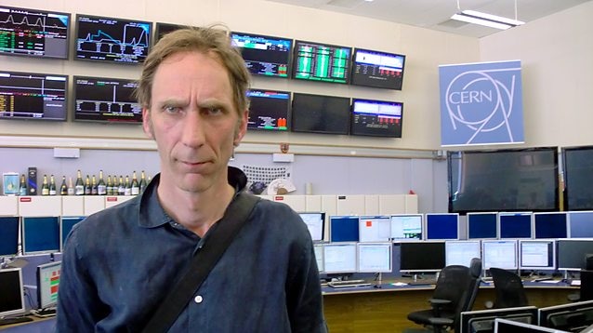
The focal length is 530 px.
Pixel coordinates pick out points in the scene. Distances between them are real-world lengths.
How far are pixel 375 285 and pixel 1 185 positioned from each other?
13.0 feet

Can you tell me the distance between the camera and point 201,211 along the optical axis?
1093mm

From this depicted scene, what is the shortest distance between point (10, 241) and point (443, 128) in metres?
5.45

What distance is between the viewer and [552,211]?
632cm

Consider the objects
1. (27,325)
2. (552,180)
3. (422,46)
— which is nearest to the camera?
(27,325)

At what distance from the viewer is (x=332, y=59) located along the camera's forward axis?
22.5 ft

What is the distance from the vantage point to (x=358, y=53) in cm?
696

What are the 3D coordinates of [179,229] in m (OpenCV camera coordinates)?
(-0.24, 0.13, 1.08)

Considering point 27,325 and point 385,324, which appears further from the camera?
point 385,324

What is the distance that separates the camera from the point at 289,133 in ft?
22.3

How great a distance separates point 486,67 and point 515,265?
2779 mm

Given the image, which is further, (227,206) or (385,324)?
(385,324)

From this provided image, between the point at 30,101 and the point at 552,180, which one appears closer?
the point at 30,101

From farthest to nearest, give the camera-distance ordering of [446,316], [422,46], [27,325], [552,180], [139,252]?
[422,46]
[552,180]
[446,316]
[27,325]
[139,252]

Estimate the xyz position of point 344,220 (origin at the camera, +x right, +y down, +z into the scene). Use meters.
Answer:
(0.50, 0.57, 5.53)

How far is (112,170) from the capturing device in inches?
232

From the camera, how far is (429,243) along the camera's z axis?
567cm

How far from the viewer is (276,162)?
668 cm

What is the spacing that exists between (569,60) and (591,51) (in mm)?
316

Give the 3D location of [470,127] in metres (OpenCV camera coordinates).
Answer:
(2.38, -0.53, 7.18)

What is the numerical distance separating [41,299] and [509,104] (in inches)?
236

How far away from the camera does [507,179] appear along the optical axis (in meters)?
6.71

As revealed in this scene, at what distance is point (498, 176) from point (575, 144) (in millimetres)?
1062
